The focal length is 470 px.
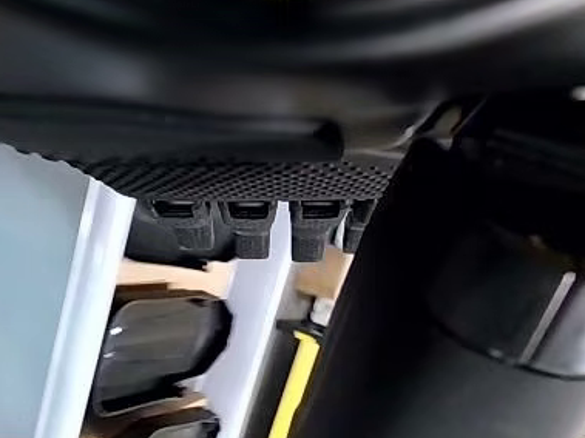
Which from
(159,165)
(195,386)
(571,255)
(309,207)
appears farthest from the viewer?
(195,386)

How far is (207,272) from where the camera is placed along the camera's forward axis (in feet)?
2.06

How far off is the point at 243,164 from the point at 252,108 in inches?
0.90

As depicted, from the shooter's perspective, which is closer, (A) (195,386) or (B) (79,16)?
(B) (79,16)

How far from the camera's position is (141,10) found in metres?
0.05

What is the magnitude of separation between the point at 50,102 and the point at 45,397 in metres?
0.42

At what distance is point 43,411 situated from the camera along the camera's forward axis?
15.42 inches

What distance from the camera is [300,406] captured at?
7.1 cm

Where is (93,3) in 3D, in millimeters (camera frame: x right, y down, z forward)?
(-20, -21, 51)

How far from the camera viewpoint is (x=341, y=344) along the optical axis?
0.06 meters

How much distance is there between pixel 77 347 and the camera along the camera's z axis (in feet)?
1.25

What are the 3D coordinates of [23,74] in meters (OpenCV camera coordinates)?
(-0.032, -0.017, 0.058)

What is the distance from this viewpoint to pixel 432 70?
53 millimetres

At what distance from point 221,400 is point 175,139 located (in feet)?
2.40

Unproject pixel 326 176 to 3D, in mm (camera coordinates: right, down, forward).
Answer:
(7, -8, 93)

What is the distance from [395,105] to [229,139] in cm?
2.2

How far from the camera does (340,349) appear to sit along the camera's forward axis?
6.3cm

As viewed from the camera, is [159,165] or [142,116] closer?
[142,116]

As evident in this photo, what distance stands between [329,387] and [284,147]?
0.112 ft

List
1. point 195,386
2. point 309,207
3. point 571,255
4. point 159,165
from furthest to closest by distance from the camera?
point 195,386
point 309,207
point 159,165
point 571,255

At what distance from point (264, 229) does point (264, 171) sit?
0.263 feet

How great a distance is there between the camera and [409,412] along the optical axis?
0.183ft

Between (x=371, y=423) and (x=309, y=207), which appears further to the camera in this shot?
(x=309, y=207)
